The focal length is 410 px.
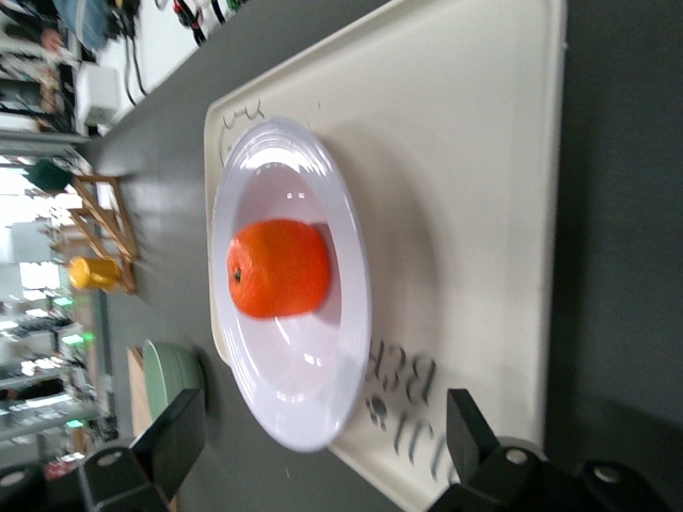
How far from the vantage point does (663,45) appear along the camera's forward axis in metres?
0.13

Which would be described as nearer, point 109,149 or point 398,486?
point 398,486

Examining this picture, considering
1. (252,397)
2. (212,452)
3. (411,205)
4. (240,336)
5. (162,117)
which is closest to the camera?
(411,205)

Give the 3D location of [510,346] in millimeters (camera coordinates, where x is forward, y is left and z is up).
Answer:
(179, -72, -39)

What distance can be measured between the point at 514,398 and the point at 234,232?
0.26 metres

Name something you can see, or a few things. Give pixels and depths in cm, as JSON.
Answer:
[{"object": "plate", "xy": [345, 257], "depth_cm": 20.7}, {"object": "tray", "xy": [470, 182], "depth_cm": 19.0}]

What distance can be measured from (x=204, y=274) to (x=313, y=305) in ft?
0.91

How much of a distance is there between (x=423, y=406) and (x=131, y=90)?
0.94m

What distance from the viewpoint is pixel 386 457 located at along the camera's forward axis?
249 millimetres

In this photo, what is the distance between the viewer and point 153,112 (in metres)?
0.64

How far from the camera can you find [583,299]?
0.16 m

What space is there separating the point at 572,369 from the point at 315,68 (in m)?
0.23

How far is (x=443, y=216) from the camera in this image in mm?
203

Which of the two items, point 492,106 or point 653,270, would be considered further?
point 492,106

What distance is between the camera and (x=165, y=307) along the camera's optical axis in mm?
678

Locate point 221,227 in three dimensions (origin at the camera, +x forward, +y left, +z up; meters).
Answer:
(0.372, 0.111, 0.027)

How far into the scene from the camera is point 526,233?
0.17 metres

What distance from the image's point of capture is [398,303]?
0.23 metres
